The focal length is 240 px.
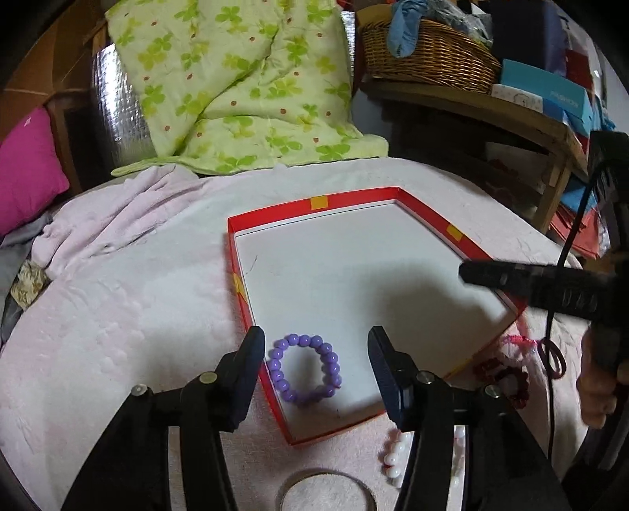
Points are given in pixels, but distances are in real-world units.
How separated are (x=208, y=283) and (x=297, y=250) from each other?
0.354 ft

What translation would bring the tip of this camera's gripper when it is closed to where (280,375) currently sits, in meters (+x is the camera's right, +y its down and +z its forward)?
(-0.024, 0.041, 0.031)

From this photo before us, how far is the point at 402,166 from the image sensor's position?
1.833 ft

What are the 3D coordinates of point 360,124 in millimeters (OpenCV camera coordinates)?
(199, -629, 893)

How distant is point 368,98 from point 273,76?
0.43 metres

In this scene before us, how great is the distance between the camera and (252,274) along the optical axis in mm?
247

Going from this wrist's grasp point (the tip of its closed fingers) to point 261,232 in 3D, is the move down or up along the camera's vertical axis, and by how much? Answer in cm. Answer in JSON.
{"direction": "up", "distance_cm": 8.2}

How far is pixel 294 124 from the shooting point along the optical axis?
0.65 m

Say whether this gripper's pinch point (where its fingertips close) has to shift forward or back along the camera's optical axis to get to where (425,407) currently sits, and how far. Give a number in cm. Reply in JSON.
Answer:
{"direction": "back", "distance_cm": 7.1}

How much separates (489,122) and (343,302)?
0.59 m

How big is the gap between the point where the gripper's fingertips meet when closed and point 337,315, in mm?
79

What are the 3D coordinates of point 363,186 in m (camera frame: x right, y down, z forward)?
(0.095, -0.160, 0.439)

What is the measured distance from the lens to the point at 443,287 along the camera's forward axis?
0.749 feet

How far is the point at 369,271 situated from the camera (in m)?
0.25

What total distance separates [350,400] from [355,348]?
4.4cm

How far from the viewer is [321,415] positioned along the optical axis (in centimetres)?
14.3

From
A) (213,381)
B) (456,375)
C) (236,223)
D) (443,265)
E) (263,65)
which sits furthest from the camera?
(263,65)

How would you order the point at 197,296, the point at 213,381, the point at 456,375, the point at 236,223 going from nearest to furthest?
the point at 213,381, the point at 456,375, the point at 197,296, the point at 236,223

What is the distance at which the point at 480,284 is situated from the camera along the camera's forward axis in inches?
5.25

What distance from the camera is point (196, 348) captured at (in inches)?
7.44

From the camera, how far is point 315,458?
0.12 m

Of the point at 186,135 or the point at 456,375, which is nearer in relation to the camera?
the point at 456,375

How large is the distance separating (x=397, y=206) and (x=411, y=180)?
0.601 ft

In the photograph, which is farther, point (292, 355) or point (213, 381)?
point (292, 355)

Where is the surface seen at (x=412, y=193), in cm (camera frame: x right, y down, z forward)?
(19.1, -14.9, 42.5)

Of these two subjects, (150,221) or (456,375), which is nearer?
(456,375)

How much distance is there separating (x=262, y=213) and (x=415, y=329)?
22.7cm
